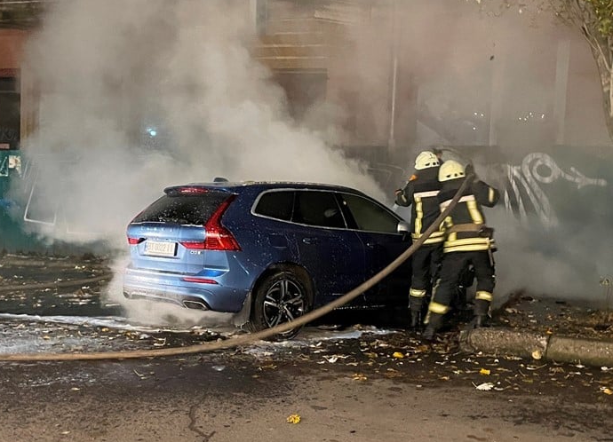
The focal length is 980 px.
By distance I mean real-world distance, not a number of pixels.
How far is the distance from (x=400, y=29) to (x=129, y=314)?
8225 millimetres

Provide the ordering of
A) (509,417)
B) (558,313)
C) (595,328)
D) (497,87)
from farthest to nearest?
(497,87)
(558,313)
(595,328)
(509,417)

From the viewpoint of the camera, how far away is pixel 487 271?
8.54 meters

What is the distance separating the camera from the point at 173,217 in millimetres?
8758

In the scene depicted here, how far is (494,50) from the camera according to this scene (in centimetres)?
1586

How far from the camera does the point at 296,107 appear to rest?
17.3 metres

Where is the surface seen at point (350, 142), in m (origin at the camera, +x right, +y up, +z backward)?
(0.74, 1.33, -16.50)

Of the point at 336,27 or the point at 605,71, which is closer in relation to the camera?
the point at 605,71

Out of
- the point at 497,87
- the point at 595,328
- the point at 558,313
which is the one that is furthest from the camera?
the point at 497,87

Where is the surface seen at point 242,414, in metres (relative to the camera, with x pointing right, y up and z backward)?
(-0.39, -1.18, -6.00)

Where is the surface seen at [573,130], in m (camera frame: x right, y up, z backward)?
(4.26, 1.44, -15.61)

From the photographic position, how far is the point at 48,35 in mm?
19464

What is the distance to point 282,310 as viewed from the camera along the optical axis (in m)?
8.69

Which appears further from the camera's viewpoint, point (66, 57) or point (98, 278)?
point (66, 57)

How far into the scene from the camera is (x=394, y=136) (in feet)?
55.1

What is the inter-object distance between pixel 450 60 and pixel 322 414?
1125 centimetres

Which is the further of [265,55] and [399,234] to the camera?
[265,55]

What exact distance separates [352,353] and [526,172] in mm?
5548

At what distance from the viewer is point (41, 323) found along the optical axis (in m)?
9.44

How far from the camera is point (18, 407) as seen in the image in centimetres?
608

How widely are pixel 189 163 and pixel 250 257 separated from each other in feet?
20.9

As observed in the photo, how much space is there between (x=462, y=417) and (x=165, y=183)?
932 centimetres

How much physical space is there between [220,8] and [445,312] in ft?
29.6
